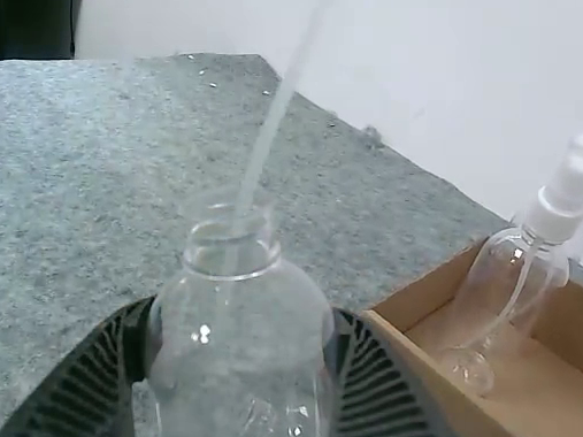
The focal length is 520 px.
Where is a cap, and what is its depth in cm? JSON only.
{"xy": [554, 216], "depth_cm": 27.6}
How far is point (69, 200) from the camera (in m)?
0.38
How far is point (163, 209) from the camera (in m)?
0.40
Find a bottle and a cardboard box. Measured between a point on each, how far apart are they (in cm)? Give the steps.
Bottle: pixel (239, 326), depth ≈ 11.0 cm
Cardboard box: pixel (541, 426), depth ≈ 30.9 cm
Gap in the image plane ≈ 20.2 cm
Depth gap = 30.9 - 11.0 = 19.9 cm
Distance = sqrt(gap in the image plane^2 + depth gap^2) = sqrt(20.2^2 + 19.9^2) = 28.4 cm
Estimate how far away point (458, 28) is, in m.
0.54
